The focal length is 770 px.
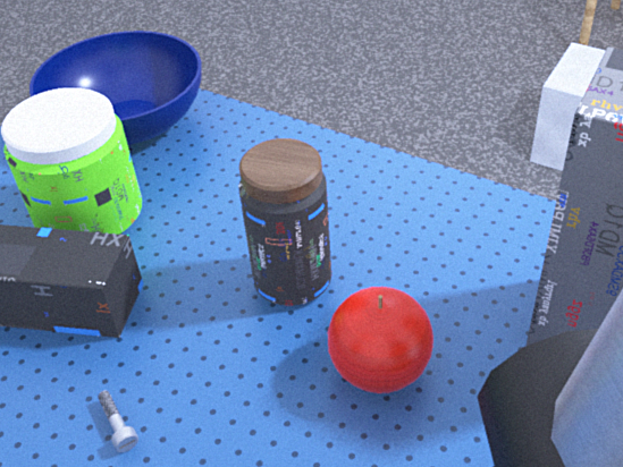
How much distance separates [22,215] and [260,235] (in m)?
0.256

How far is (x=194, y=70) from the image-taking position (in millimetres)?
749

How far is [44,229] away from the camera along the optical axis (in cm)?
57.1

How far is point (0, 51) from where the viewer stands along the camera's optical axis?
2517mm

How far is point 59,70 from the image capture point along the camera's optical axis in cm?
75.6

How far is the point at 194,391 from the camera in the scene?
0.527 meters

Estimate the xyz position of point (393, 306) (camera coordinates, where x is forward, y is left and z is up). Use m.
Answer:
(0.487, -0.052, -0.046)

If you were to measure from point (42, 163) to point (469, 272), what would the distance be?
0.330 m

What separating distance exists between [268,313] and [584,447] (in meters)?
0.306

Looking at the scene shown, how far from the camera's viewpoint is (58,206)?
1.952 ft

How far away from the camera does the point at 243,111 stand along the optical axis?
2.493 ft

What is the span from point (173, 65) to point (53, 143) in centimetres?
23.9

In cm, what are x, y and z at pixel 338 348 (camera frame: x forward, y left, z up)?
(48.8, -1.7, -7.3)

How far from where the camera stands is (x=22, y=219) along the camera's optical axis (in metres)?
0.663

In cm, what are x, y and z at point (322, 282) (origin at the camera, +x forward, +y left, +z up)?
(56.8, -0.8, -3.6)

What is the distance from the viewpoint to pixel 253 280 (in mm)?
580
